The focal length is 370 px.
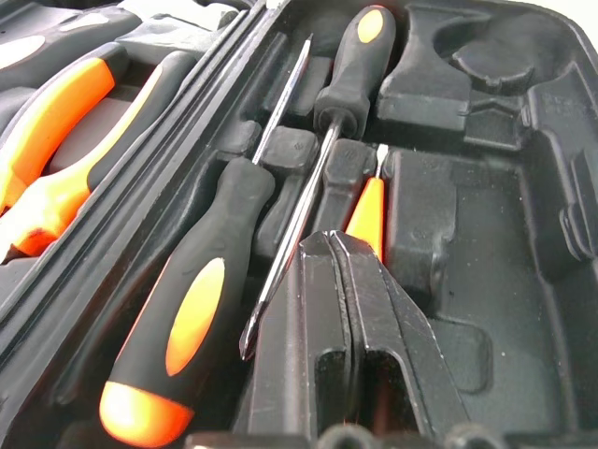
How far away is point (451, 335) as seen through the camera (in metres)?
0.104

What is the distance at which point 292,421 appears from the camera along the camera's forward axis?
64 millimetres

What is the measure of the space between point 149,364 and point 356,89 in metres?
0.121

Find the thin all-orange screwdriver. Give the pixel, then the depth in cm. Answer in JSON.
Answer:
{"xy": [369, 210], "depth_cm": 11.3}

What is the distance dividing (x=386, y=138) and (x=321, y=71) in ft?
0.157

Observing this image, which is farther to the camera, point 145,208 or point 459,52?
point 459,52

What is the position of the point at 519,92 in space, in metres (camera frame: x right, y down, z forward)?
(0.097, -0.059, 0.162)

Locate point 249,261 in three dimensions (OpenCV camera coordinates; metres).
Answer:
(-0.015, 0.010, 0.109)

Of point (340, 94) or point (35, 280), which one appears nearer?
point (35, 280)

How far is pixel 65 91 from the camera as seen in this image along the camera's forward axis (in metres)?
0.142

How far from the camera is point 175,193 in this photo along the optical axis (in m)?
0.117

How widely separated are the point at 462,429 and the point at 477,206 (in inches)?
3.65

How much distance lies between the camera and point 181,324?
0.089m

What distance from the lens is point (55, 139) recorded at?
0.136 meters

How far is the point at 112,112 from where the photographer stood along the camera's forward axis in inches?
5.87

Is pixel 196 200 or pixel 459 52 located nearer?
pixel 196 200

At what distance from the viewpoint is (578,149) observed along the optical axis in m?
0.124

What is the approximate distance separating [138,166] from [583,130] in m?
0.152
